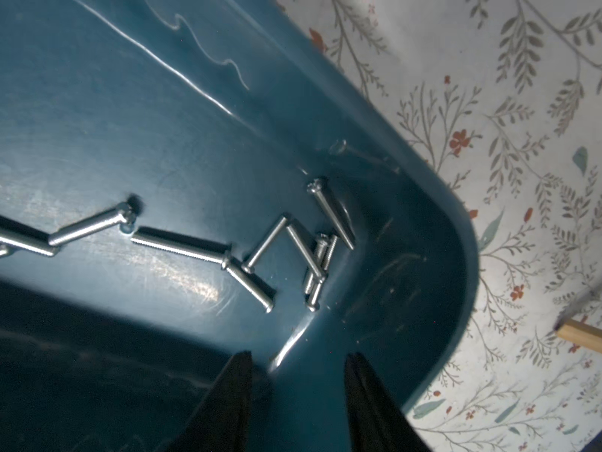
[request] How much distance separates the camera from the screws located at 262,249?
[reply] ~13 cm
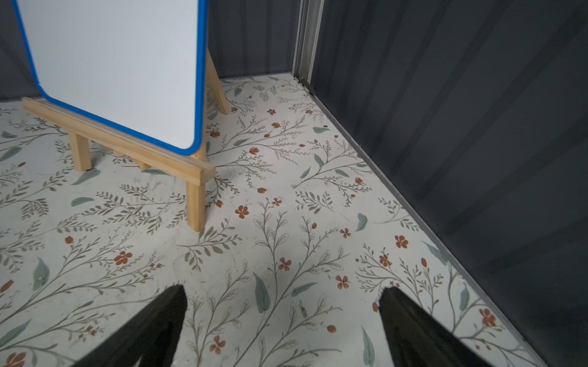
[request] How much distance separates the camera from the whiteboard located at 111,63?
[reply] ~19 cm
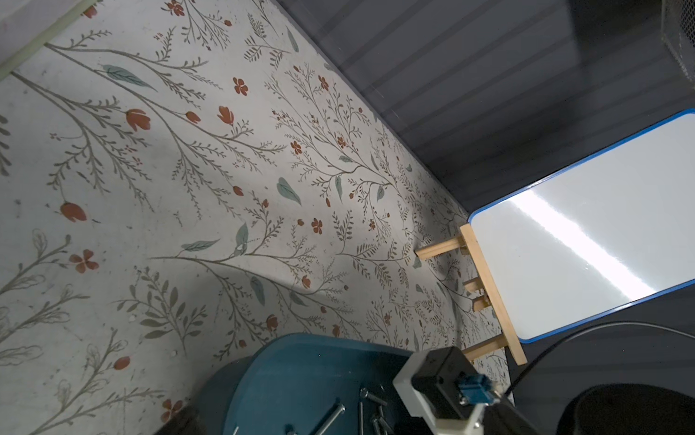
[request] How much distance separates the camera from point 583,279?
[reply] ~44 cm
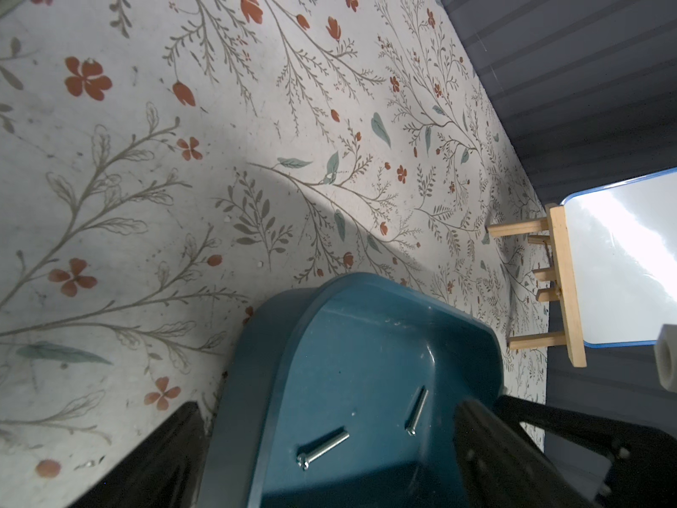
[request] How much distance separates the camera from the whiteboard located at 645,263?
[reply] ~36 cm
